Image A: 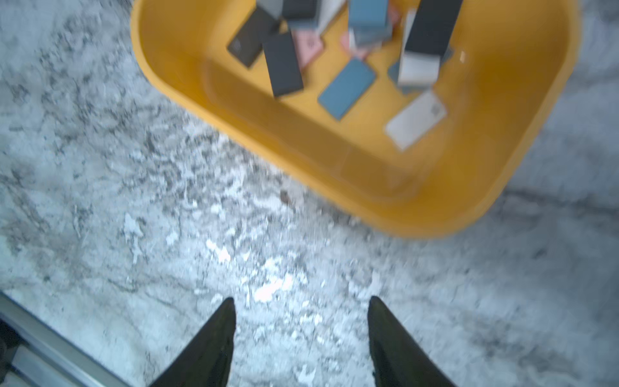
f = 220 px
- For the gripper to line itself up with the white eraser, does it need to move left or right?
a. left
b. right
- b
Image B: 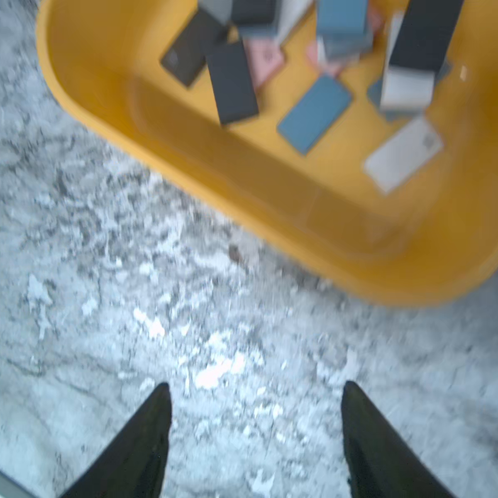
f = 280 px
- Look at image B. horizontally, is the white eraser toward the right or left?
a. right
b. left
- a
